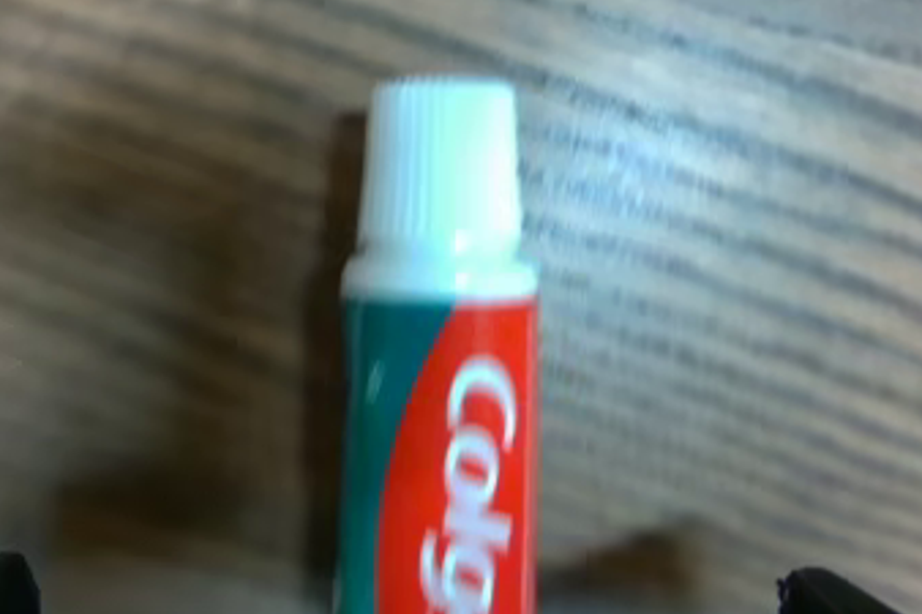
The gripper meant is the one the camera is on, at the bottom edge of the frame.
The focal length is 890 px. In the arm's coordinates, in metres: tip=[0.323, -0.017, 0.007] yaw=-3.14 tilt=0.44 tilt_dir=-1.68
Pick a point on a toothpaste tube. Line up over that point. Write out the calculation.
Toothpaste tube: pixel (432, 596)
Going straight down, the gripper lands at: (406, 600)
Error right in the picture ≈ 0.003 m
Error up in the picture ≈ 0.002 m
Picture right, in the arm's axes = (cos(yaw), sin(yaw)) = (cos(-3.14), sin(-3.14)) = (-1.000, -0.002)
Picture up, in the arm's axes = (-sin(yaw), cos(yaw)) = (0.002, -1.000)
Move = error right × picture right + error up × picture up = 0.003 × (-1.000, -0.002) + 0.002 × (0.002, -1.000) = (-0.003, -0.002) m
Target = tip + move = (0.323, -0.017) + (-0.003, -0.002) = (0.320, -0.019) m
Length of the move = √((-0.003)² + (-0.002)²) = 0.004 m
Lined up before moving (within 0.02 m)? 0.004 < 0.02, so yes
